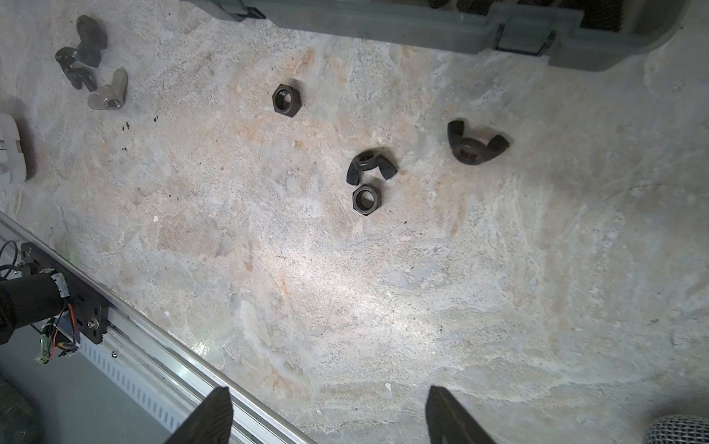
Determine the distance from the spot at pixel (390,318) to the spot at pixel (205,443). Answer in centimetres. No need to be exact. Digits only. 19
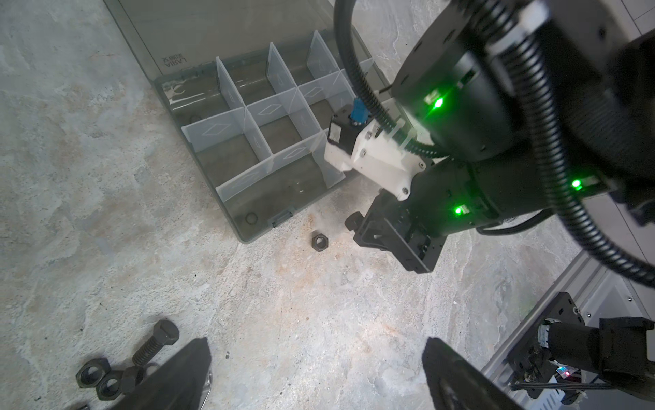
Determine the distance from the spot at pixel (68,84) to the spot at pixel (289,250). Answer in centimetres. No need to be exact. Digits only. 32
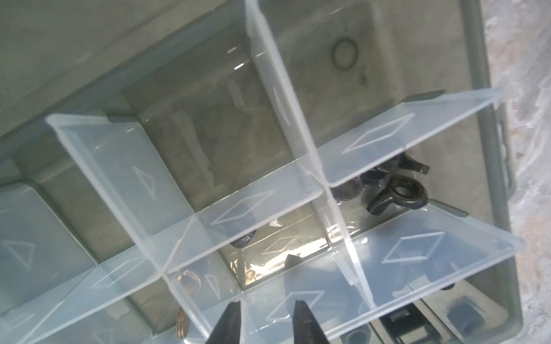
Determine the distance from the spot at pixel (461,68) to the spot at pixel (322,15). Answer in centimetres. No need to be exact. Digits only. 9
